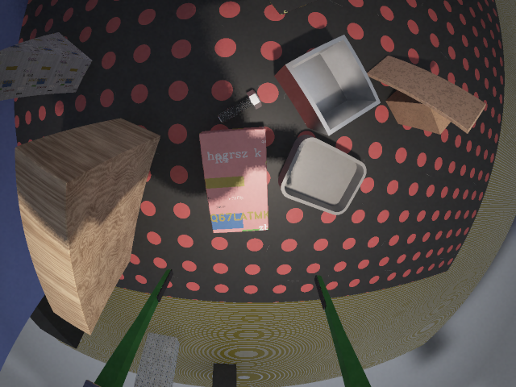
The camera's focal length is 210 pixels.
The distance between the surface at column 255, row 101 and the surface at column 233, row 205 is 4.9 inches.
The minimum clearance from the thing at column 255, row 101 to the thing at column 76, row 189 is 3.0 inches.
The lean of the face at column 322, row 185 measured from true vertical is 90°.
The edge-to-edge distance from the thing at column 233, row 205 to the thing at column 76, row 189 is 2.1 inches.
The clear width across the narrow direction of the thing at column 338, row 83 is 2.3 inches.
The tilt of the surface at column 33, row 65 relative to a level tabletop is 90°.
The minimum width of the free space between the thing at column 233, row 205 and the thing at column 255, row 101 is 0.3 inches.
